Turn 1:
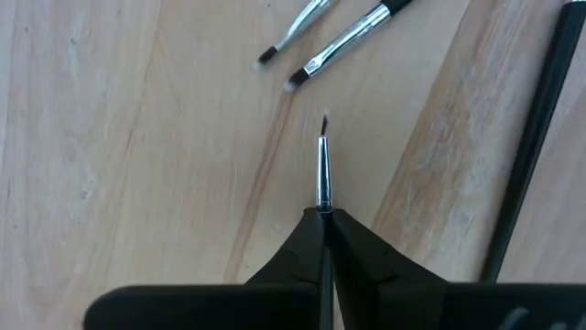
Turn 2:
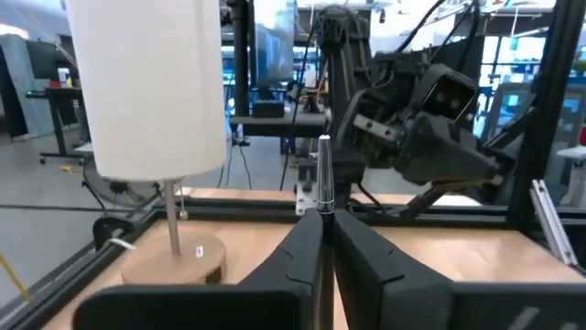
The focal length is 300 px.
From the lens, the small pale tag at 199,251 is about 43 centimeters away.
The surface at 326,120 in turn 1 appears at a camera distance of 10 centimeters.
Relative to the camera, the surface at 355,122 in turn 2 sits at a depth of 28 centimeters.
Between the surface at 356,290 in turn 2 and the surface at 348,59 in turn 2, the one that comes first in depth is the surface at 356,290 in turn 2.
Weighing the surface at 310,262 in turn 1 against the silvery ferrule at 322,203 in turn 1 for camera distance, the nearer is the surface at 310,262 in turn 1.
